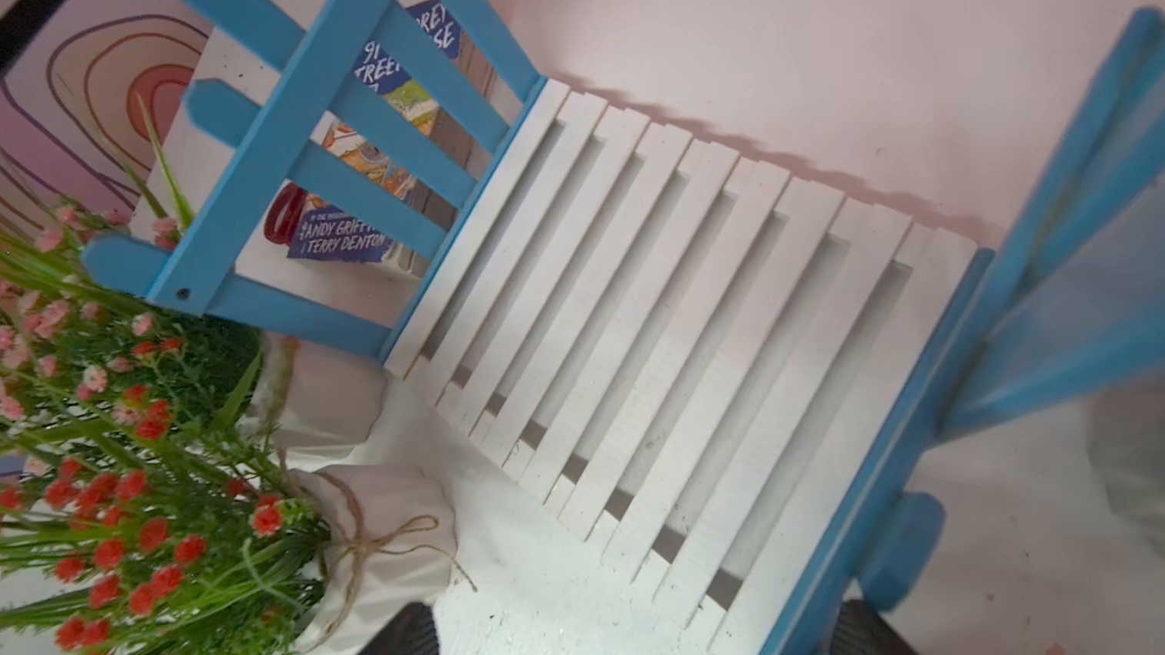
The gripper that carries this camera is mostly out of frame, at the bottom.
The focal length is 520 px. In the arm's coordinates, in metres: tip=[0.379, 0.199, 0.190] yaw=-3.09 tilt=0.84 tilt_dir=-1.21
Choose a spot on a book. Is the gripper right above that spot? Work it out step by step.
Book: pixel (334, 235)
Going straight down, the gripper lands at: (753, 566)
Gap right in the image ≈ -0.281 m
Gap up in the image ≈ 0.199 m
Image right, in the arm's axes = (cos(yaw), sin(yaw)) = (cos(-3.09), sin(-3.09)) = (-0.999, -0.052)
Image up, in the arm's axes = (-sin(yaw), cos(yaw)) = (0.052, -0.999)
Move = gap right × image right + gap up × image up = -0.281 × (-0.999, -0.052) + 0.199 × (0.052, -0.999) = (0.291, -0.184) m
Goal = tip + move = (0.379, 0.199) + (0.291, -0.184) = (0.670, 0.015) m
Length of the move = √(0.291² + (-0.184)²) = 0.344 m
Lined up (within 0.02 m)? 0.344 ≥ 0.02, so no
